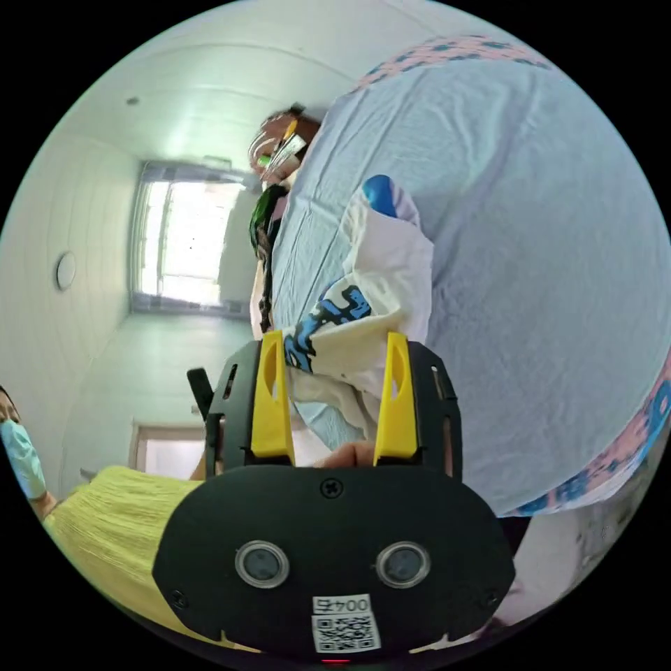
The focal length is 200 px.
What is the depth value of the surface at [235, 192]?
2.762 meters.
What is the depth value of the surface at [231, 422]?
0.067 meters.
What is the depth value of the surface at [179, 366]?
2.609 meters.
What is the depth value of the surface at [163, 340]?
2.802 meters.
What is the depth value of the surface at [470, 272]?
0.208 meters.
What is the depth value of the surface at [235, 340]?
3.678 meters.
